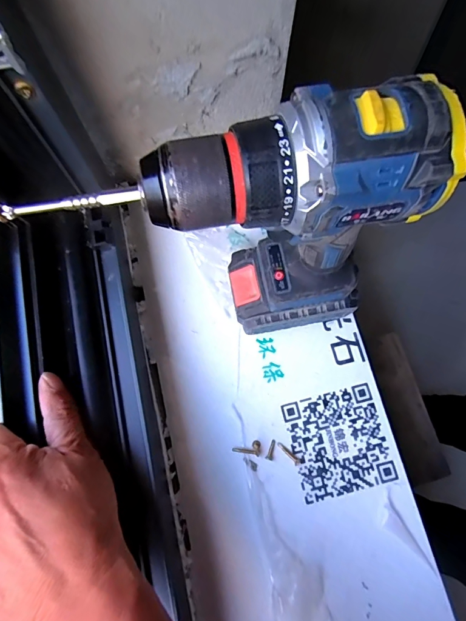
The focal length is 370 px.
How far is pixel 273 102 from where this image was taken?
0.36m

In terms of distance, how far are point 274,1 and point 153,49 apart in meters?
0.10

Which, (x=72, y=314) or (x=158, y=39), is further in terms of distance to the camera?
(x=72, y=314)

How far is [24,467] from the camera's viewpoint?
0.756 ft

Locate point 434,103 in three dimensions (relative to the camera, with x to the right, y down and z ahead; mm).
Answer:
(80, -82, 144)

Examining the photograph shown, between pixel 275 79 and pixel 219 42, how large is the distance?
6.9 cm

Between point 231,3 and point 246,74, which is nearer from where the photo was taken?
point 231,3

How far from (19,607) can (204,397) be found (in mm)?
199

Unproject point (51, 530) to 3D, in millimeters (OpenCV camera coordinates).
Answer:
(-108, 130, 216)

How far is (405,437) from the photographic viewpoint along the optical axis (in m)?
0.76

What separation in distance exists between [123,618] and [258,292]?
23.8 centimetres

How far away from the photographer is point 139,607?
0.671 ft

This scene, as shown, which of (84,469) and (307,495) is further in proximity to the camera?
(307,495)

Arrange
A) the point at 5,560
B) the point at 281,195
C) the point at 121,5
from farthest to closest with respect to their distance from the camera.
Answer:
the point at 121,5, the point at 5,560, the point at 281,195

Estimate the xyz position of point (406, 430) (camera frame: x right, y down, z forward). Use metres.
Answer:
(0.365, 0.254, 0.769)

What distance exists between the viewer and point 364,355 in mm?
371

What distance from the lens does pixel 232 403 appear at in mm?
360

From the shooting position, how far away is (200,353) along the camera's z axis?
1.229ft

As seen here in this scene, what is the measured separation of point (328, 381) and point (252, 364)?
0.08 m

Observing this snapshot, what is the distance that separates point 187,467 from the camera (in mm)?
346

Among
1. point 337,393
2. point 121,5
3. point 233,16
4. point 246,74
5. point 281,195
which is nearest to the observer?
point 281,195

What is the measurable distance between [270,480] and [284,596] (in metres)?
0.09

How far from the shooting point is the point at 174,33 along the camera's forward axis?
0.27 metres
